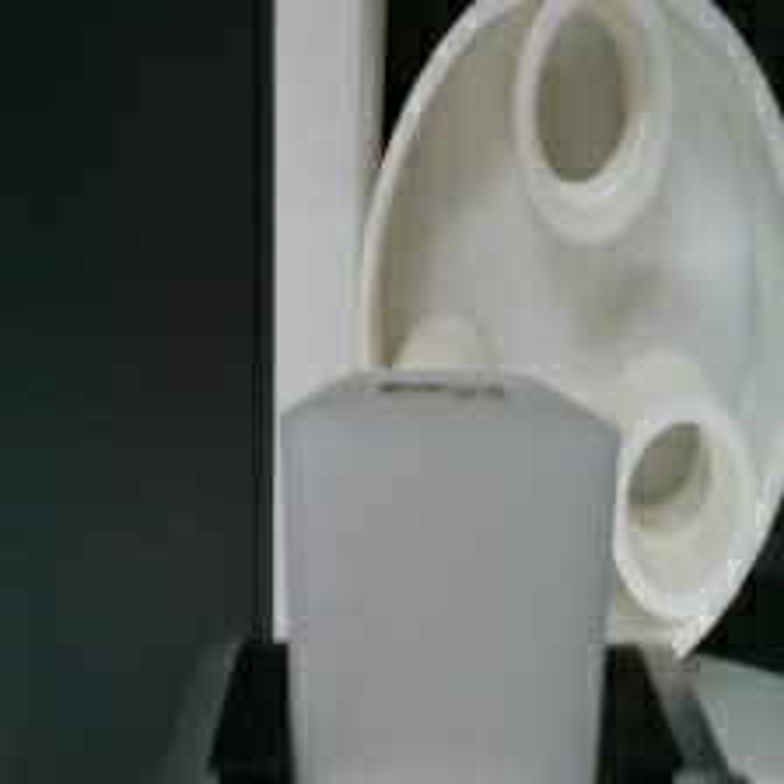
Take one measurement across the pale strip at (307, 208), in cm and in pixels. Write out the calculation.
Physical span ≈ 2.2 cm
Edges: (274, 208), (365, 208)
Span in the image = 365 − 274 = 91 px
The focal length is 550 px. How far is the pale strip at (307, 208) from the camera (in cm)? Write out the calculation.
Distance = focal length × physical span / span in the image = 550 × 2.2 / 91 = 13.3 cm
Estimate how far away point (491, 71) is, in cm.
13.9
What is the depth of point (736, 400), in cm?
14.4
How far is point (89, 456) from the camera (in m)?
0.193
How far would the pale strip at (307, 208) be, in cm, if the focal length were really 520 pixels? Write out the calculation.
Distance = focal length × physical span / span in the image = 520 × 2.2 / 91 = 12.6 cm
